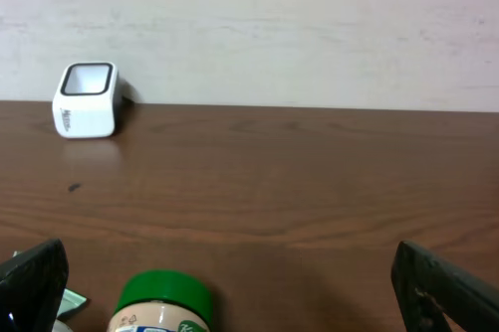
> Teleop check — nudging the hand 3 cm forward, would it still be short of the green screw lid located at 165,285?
Yes.
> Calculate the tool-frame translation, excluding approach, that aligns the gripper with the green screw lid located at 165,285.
The gripper should go 1.5 in to the left and 3.6 in down.
